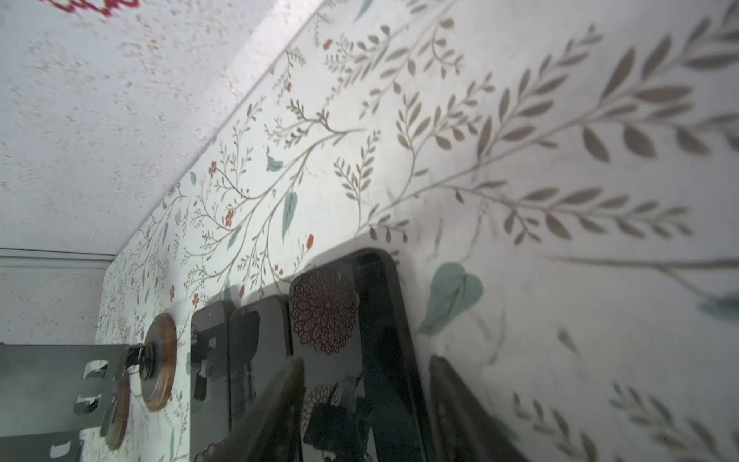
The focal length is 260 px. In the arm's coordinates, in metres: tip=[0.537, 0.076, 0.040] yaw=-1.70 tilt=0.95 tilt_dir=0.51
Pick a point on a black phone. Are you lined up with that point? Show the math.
Black phone: pixel (344, 320)
Spot straight below the gripper: (383, 364)
Offset right in the image ≈ -0.022 m
Offset up in the image ≈ 0.014 m
Image right, in the arm's axes = (cos(yaw), sin(yaw)) = (cos(-1.70), sin(-1.70)) = (-0.129, -0.992)
Image up, in the arm's axes = (-sin(yaw), cos(yaw)) = (0.992, -0.129)
Move = offset right × image right + offset up × image up = -0.022 × (-0.129, -0.992) + 0.014 × (0.992, -0.129) = (0.017, 0.020) m
New position = tip + move = (0.537, 0.076) + (0.017, 0.020) = (0.554, 0.096) m
Distance to move = √(0.017² + 0.020²) = 0.026 m
Lined up (within 0.02 m)? 0.026 ≥ 0.02, so no
